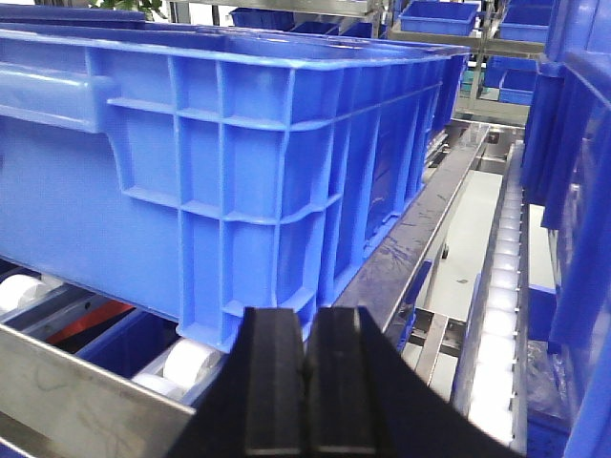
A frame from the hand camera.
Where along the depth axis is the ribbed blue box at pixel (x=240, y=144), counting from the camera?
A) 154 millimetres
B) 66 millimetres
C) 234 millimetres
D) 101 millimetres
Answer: C
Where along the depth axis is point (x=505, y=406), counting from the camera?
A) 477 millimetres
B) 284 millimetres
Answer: B
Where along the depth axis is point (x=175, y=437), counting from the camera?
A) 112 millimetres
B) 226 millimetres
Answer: B
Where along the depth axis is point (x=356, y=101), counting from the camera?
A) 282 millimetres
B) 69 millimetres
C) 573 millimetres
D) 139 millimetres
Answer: A
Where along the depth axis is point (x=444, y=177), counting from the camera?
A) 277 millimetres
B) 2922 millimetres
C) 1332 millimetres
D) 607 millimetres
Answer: D
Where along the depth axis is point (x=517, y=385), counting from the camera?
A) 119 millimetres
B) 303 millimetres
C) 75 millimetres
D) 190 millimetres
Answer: B
